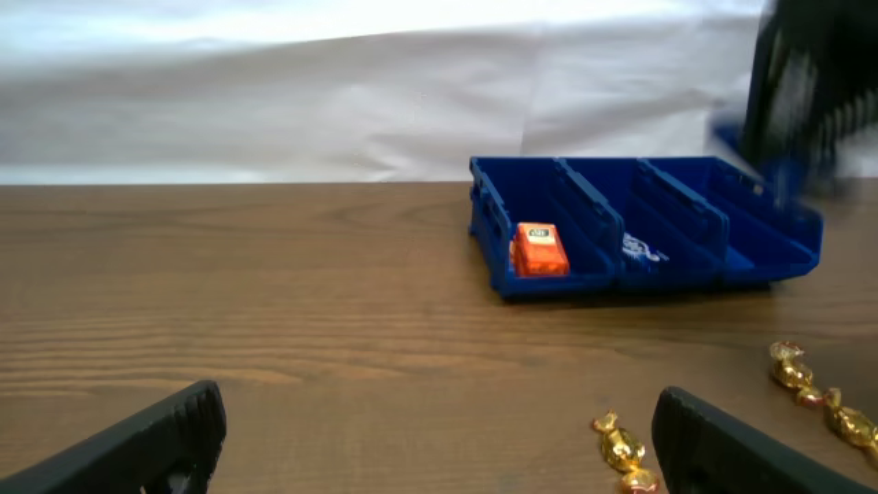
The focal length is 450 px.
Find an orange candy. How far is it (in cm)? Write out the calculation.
Pixel: (538, 254)
Edges: (511, 249), (563, 249)
Size in the image = 563 - 511 = 52 px
True size ≈ 4.5 cm
Depth = focal length · true size / size in the image = 450 · 4.5 / 52 = 38.9 cm
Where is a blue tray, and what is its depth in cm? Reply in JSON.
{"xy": [683, 203], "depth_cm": 42.4}
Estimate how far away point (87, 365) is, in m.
0.323
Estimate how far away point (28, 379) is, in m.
0.310
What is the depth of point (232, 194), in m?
0.571
